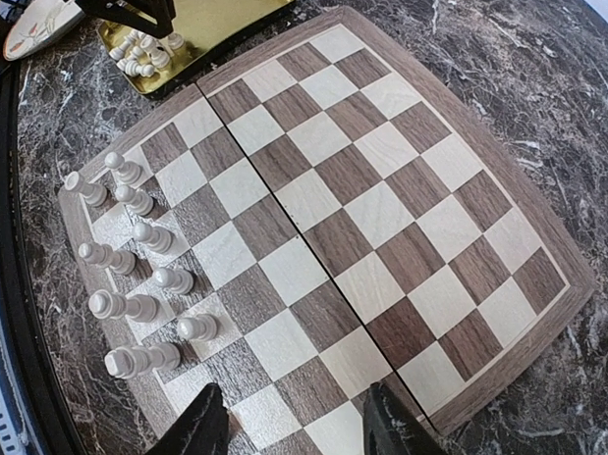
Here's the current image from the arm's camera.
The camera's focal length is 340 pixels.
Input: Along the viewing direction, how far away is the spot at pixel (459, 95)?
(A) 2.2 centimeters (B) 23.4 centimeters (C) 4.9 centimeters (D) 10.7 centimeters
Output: (B)
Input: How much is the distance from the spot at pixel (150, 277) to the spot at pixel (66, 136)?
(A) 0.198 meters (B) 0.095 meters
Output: (A)
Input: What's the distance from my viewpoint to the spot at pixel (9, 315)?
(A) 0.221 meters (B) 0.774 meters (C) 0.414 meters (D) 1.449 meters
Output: (A)
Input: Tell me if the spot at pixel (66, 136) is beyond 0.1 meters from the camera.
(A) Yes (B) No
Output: (A)
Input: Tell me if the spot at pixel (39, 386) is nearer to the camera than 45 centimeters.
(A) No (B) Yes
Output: (B)
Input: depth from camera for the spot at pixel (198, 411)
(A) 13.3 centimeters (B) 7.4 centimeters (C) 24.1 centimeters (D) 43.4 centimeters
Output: (B)
